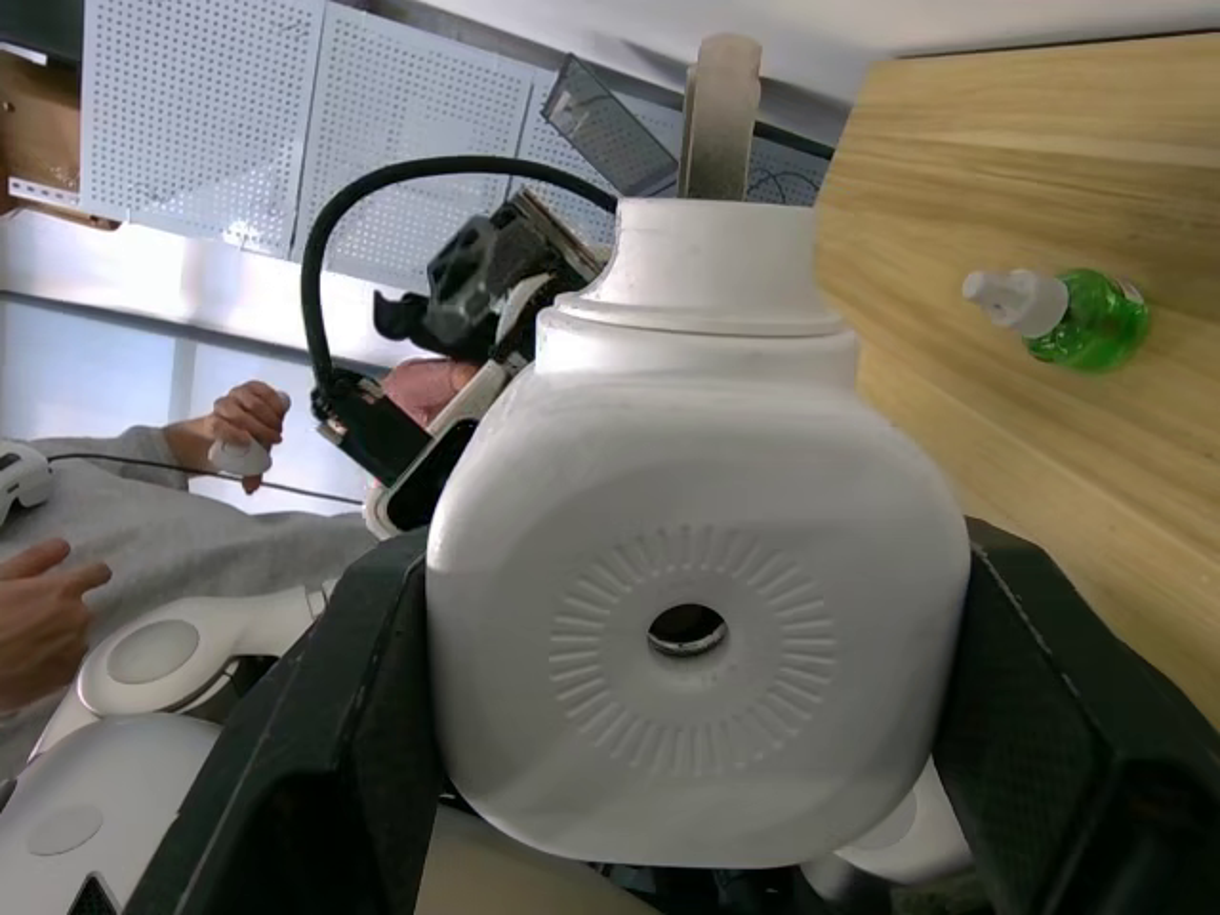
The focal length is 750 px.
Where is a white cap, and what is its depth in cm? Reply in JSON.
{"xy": [1022, 300], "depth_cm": 32.5}
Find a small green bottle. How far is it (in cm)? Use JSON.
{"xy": [1081, 319], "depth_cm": 32.9}
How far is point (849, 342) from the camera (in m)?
0.075
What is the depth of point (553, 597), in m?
0.074
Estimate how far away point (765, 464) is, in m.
0.069
